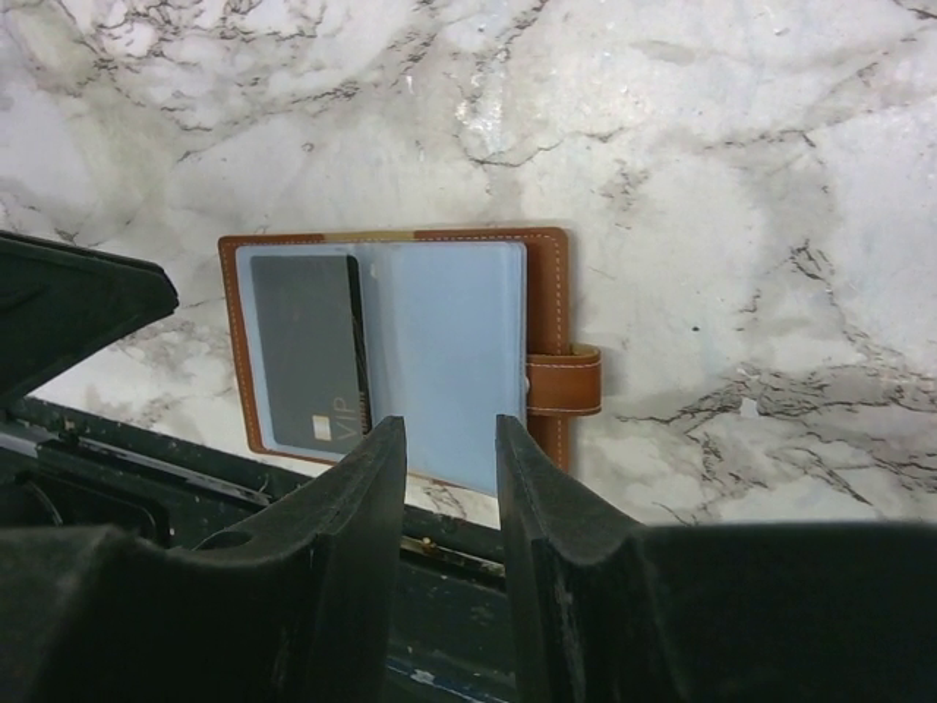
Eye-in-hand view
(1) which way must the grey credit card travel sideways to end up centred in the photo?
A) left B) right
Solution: B)
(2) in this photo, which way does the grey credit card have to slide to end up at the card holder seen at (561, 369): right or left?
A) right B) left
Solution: A)
